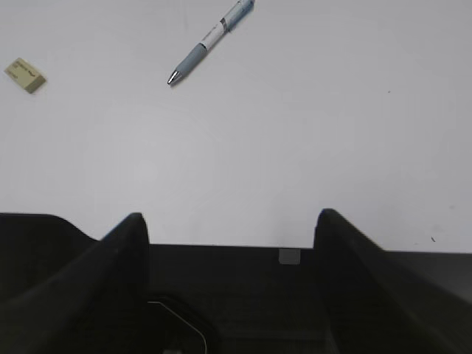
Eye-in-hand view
Query: If you kept only the pixel columns with index above width / 2, would the eraser still be visible?
(A) no (B) yes
Result: A
Query: Which side should I shove the eraser from, right or left, so it slides out of the frame across the more distant side edge?
(A) left (B) right
Result: A
